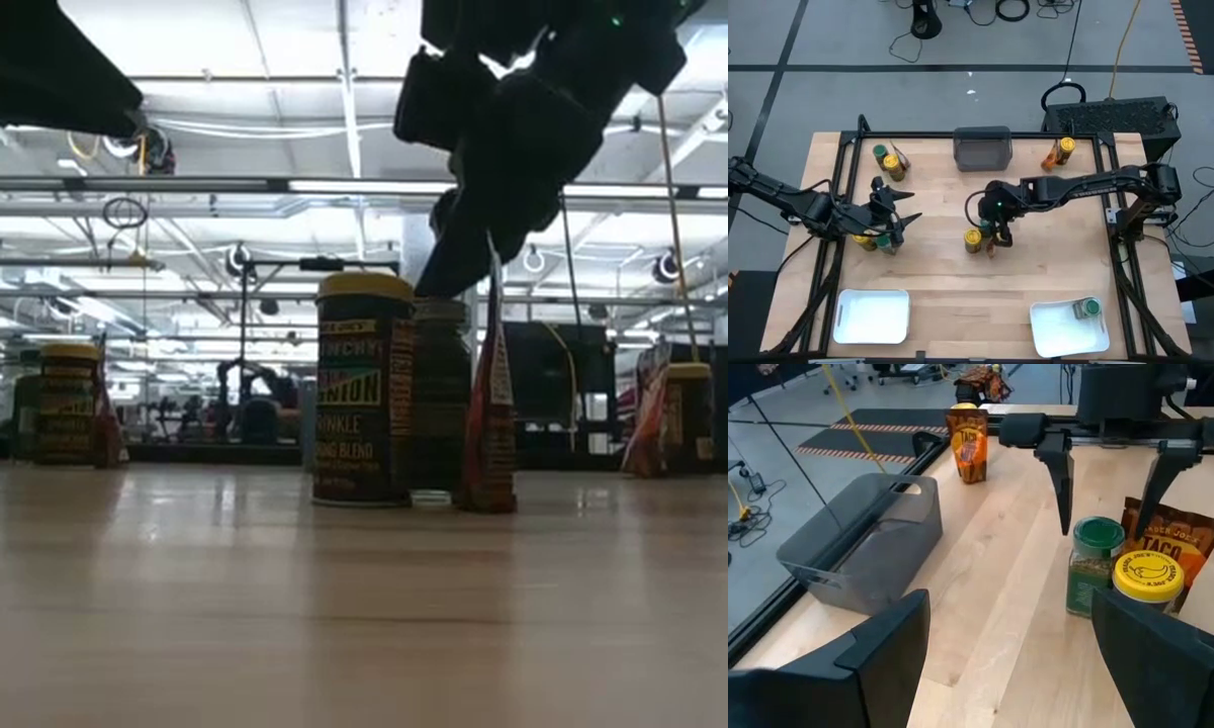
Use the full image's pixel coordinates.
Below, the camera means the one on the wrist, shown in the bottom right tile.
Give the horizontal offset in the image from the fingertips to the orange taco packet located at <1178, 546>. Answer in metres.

Right by 0.170m.

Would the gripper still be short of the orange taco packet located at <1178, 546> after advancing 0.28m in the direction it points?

No.

